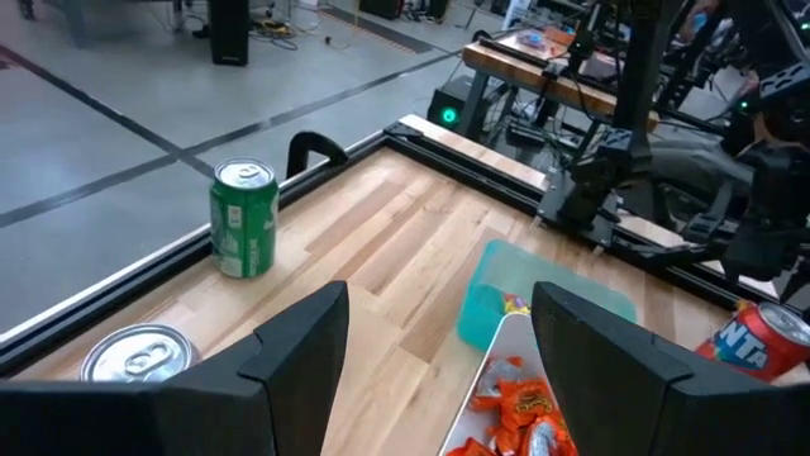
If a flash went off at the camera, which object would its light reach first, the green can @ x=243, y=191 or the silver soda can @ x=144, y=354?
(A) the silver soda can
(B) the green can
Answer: (A)
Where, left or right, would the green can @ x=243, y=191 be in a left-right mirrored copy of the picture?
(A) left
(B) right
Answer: (B)
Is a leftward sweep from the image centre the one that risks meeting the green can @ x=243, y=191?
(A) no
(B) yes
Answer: (B)
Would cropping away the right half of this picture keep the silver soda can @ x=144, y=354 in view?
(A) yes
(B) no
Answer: (A)
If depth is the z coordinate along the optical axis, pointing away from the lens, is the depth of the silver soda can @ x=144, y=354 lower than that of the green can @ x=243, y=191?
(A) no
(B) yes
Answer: (B)
